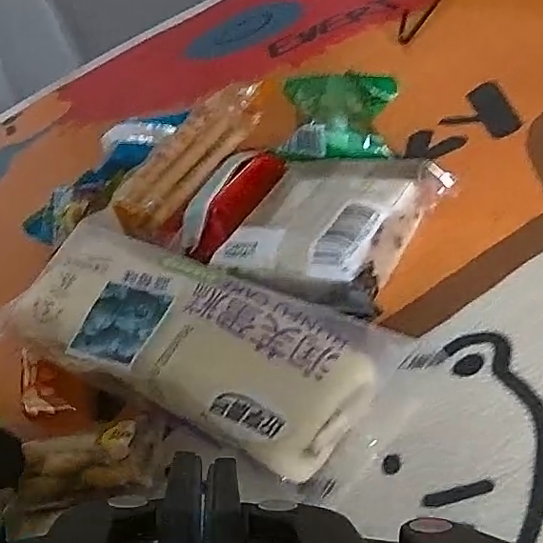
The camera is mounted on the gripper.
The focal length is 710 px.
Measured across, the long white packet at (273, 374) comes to 4.2 centimeters.
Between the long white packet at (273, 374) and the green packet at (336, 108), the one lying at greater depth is the green packet.
